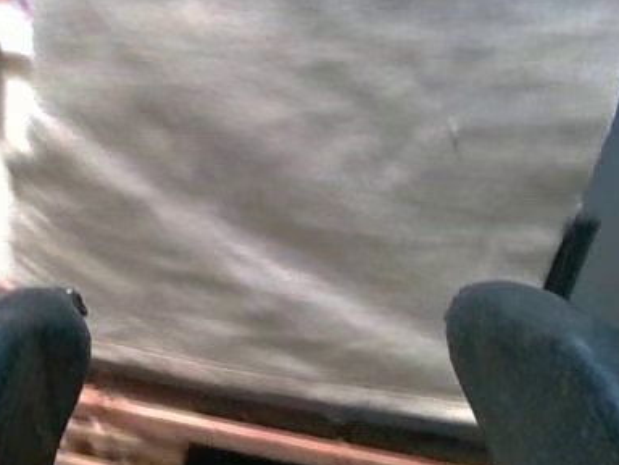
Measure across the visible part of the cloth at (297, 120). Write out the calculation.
Physical span ≈ 26.6 cm
Edge pixels: (35, 103), (604, 140)
Span in the image = sqrt((604 - 35)^2 + (140 - 103)^2) = 570 px
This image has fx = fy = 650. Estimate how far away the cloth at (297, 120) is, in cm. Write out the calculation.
Distance from the camera = focal length * physical span / span in the image = 650 * 26.6 / 570 = 30.3 cm
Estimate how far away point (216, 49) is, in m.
0.29
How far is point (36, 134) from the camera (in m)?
0.34
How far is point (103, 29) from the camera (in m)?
0.30
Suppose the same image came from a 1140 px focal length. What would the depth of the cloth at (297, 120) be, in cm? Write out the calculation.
Distance from the camera = focal length * physical span / span in the image = 1140 * 26.6 / 570 = 53.2 cm
